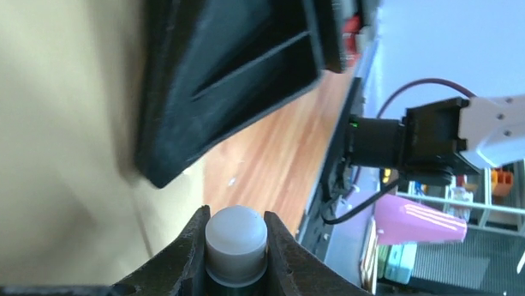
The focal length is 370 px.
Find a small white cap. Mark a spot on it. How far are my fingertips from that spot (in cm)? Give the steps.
Where the fingertips would meet: pixel (238, 217), depth ≈ 14.9 cm
Small white cap: pixel (236, 232), depth ≈ 10.5 cm
Forward = object depth − fingertip depth = 10.5 − 14.9 = -4.4 cm
Right of the fingertips ≈ 0.0 cm
Down from the fingertips ≈ -0.1 cm
Straight-line distance = √(forward² + right² + down²) = √((-4.4)² + 0.0² + (-0.1)²) = 4.4 cm
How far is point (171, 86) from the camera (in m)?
0.12
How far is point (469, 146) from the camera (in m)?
0.37
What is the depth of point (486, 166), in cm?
38.4
